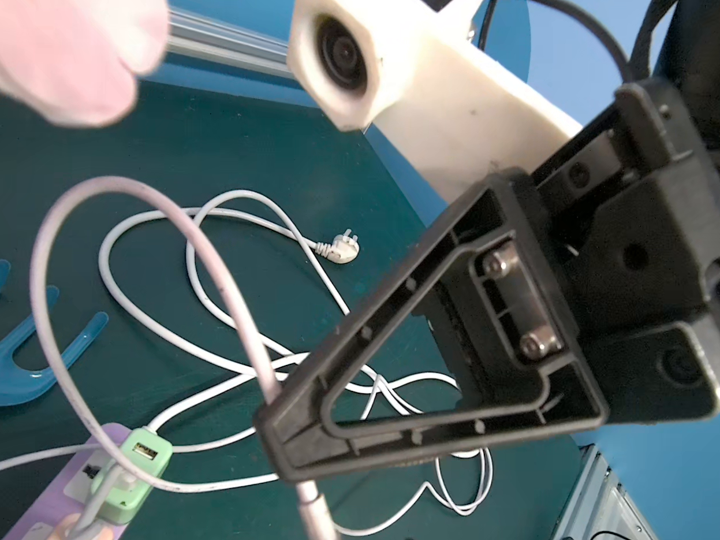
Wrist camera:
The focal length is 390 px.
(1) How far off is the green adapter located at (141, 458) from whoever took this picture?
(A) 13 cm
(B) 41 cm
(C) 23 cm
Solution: C
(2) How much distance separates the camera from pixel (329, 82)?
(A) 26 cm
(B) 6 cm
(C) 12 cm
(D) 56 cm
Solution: C
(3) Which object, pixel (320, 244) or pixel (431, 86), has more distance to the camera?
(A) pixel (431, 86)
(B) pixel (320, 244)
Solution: B
